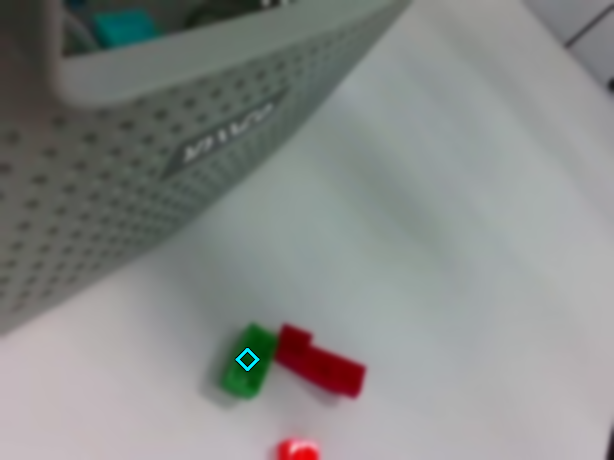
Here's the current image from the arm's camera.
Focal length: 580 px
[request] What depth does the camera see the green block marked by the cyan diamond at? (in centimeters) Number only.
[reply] 26.4
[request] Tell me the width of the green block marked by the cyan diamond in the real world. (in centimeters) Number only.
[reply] 1.8
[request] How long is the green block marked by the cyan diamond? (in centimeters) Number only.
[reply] 3.3
